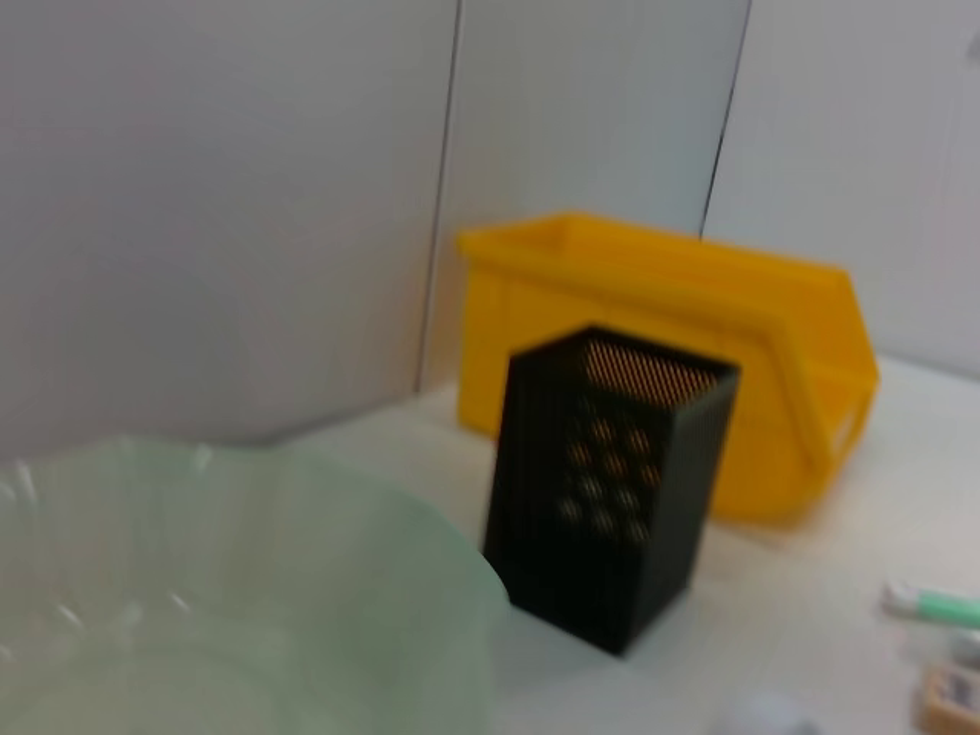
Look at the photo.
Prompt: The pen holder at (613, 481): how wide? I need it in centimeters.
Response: 9.4

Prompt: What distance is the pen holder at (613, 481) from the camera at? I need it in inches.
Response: 13.7

